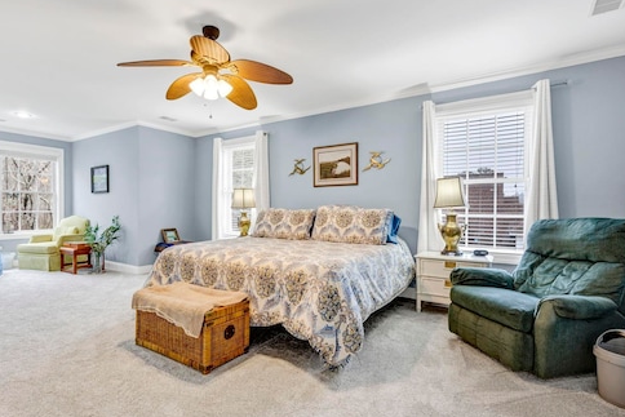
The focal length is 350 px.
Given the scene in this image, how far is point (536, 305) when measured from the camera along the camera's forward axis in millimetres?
2489

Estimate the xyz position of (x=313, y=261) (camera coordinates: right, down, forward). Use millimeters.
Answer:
(-5, 411, 2692)

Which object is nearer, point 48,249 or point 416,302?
point 416,302

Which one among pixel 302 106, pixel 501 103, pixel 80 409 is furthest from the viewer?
pixel 302 106

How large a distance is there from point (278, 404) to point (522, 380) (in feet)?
5.17

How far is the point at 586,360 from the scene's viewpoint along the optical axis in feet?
7.78

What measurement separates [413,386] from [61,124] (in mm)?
6500

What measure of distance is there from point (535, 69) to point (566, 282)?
2178 millimetres

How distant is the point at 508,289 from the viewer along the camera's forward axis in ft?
9.83

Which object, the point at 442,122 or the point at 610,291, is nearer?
the point at 610,291

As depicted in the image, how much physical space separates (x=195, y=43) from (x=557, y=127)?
11.3 feet

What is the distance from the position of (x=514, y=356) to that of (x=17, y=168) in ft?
26.0

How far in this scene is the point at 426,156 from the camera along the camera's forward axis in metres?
4.12

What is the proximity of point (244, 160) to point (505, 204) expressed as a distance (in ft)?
12.8

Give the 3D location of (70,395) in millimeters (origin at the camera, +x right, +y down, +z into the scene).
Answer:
(-1417, 1094, 1919)

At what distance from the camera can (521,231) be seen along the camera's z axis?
12.6 ft

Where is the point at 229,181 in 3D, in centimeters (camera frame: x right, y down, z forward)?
(-149, -48, 606)

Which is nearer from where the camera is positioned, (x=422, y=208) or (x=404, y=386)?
(x=404, y=386)

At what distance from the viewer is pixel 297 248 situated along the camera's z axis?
134 inches

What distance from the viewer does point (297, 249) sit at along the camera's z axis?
3321 millimetres

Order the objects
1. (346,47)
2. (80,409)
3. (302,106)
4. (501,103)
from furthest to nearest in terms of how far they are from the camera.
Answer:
(302,106) > (501,103) > (346,47) > (80,409)

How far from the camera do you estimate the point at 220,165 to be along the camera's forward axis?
5.96m

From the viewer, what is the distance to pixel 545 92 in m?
3.53
